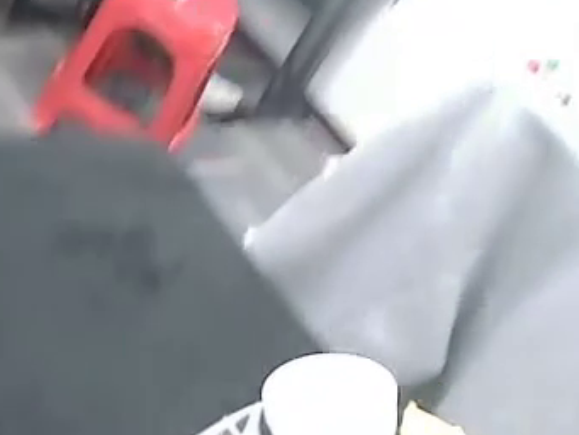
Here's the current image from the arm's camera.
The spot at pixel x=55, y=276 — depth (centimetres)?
54.0 centimetres
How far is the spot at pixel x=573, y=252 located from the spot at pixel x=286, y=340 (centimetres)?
26.2 centimetres
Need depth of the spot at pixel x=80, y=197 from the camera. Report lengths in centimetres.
60.7 centimetres
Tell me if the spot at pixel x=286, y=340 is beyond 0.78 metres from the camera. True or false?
False
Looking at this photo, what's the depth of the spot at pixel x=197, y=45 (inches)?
60.2 inches
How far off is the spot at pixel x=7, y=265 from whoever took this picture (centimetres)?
52.5 centimetres
